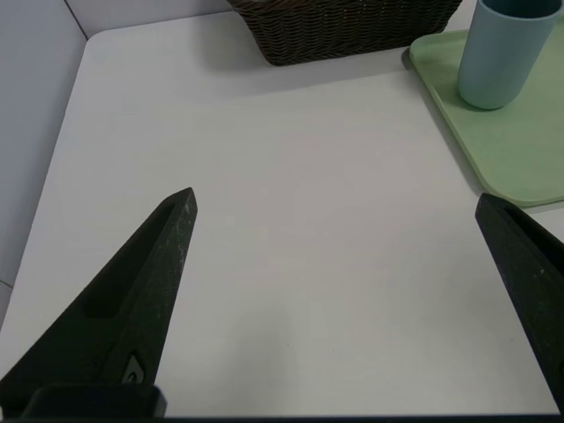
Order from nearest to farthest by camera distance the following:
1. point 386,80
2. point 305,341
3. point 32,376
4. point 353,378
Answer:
point 32,376
point 353,378
point 305,341
point 386,80

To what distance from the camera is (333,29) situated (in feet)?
1.435

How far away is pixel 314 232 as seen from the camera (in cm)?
33.6

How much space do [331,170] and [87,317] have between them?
316 millimetres

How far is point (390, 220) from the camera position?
0.333 m

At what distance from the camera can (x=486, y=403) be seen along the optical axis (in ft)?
0.789

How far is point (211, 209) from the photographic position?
0.366 m

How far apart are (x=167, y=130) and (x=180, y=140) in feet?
0.082

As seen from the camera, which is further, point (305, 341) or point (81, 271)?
point (81, 271)

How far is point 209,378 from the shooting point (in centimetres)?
27.6

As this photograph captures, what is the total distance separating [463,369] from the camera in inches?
10.01

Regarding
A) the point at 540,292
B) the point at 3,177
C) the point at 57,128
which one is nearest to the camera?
the point at 540,292

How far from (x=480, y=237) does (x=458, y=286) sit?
0.174ft

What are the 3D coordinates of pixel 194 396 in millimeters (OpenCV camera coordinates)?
(-62, 131, 271)

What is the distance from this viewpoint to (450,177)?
0.352 metres

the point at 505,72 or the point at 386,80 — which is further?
the point at 386,80

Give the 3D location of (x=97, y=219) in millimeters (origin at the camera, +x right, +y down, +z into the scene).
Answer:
(-177, 8, 378)

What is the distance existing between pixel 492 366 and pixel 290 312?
0.493 feet

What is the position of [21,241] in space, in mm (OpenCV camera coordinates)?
(-253, 29, 384)

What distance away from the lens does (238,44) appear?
52.7 centimetres

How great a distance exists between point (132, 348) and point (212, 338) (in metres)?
0.227

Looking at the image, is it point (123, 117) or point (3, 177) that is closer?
point (3, 177)

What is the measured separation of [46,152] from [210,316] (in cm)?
29.8
